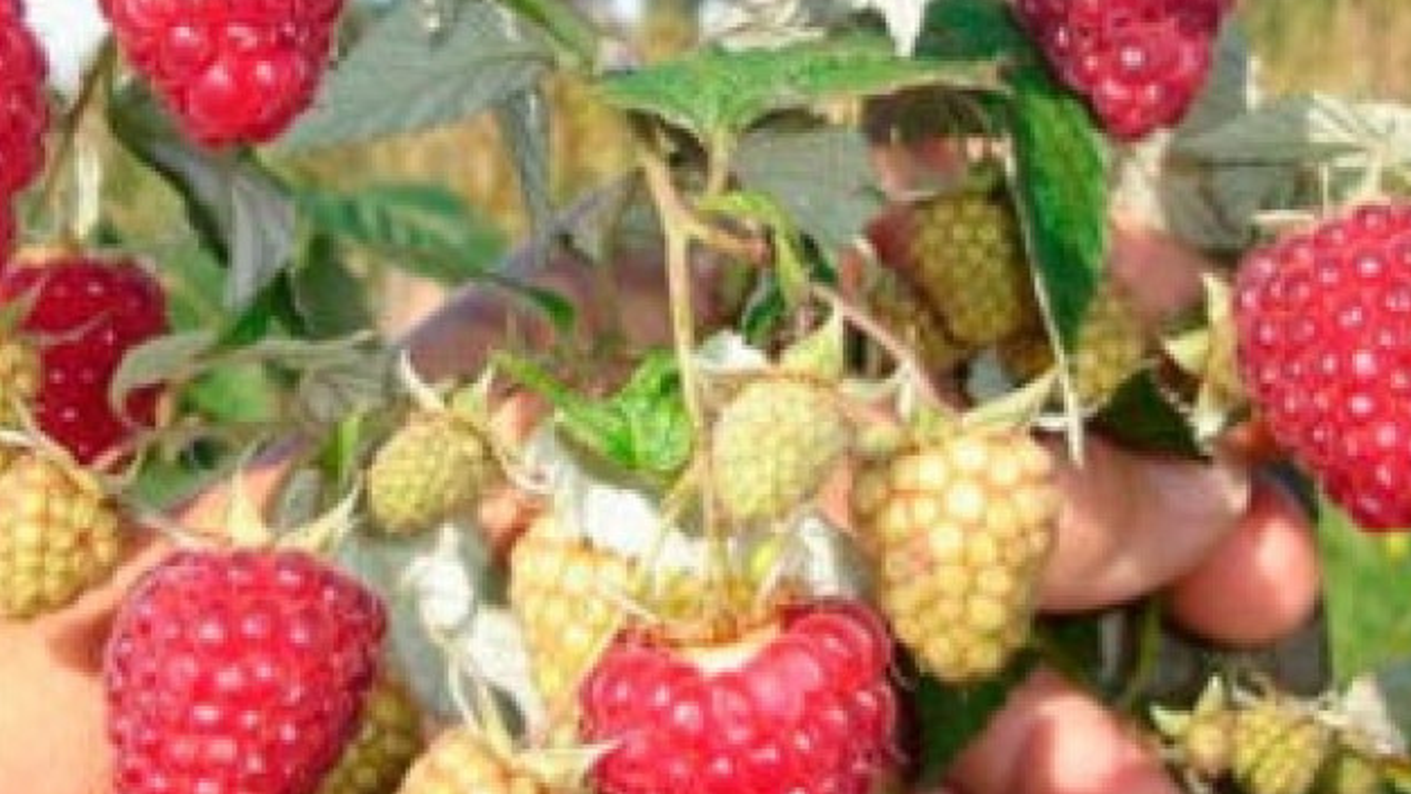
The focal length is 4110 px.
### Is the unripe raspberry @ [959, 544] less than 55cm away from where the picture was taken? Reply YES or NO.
YES

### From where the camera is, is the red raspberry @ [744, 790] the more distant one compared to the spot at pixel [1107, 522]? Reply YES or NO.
NO

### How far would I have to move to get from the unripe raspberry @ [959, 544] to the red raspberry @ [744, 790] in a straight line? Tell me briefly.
The real-world distance between the unripe raspberry @ [959, 544] and the red raspberry @ [744, 790] is approximately 32mm.

